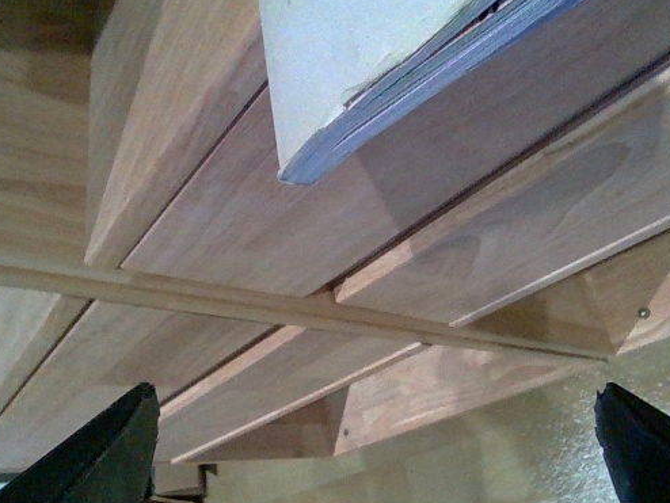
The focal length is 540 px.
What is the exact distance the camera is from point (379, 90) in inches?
4.28

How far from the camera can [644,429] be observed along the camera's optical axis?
86mm

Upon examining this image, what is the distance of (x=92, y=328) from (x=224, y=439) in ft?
1.53

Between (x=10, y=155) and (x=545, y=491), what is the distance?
866 millimetres

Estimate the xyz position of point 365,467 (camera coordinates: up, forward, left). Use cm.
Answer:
(-48.1, 117.6, -6.8)

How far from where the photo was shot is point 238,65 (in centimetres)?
19.7

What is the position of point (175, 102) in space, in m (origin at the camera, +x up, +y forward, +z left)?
(0.062, 0.228, 0.067)

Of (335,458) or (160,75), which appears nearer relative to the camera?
(160,75)

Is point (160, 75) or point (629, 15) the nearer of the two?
point (629, 15)

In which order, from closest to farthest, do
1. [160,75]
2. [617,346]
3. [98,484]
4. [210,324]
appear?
1. [98,484]
2. [160,75]
3. [210,324]
4. [617,346]

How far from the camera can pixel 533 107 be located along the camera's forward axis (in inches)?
9.77

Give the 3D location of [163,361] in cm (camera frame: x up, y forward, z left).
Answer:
(-9.2, 44.5, 14.4)

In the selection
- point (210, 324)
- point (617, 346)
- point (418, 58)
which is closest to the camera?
point (418, 58)

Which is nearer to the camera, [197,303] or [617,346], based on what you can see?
[197,303]

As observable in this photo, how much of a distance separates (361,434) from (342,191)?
3.242ft

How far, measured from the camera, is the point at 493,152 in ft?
0.90

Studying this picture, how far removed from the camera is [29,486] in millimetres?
69

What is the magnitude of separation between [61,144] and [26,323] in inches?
5.82

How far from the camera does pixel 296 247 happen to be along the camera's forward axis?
323mm

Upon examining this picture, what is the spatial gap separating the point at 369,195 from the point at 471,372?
2.489 feet

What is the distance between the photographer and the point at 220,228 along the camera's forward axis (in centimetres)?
28.7

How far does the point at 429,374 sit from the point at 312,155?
3.194 ft

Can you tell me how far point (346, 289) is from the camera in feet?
1.32
